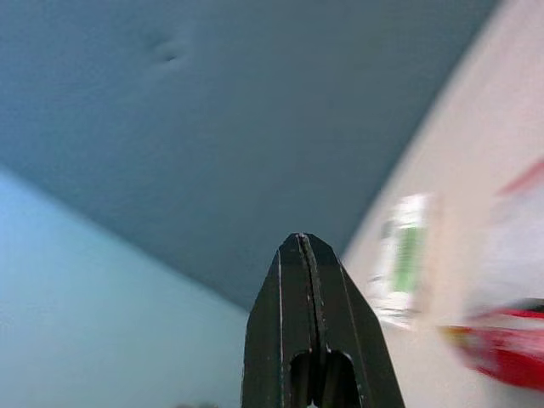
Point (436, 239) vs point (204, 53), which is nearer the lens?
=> point (436, 239)
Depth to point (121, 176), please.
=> around 0.427 metres
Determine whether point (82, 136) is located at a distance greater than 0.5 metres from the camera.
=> no
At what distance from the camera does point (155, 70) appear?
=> around 0.436 metres
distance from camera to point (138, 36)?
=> around 0.433 metres
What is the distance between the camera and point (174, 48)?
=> around 0.439 metres
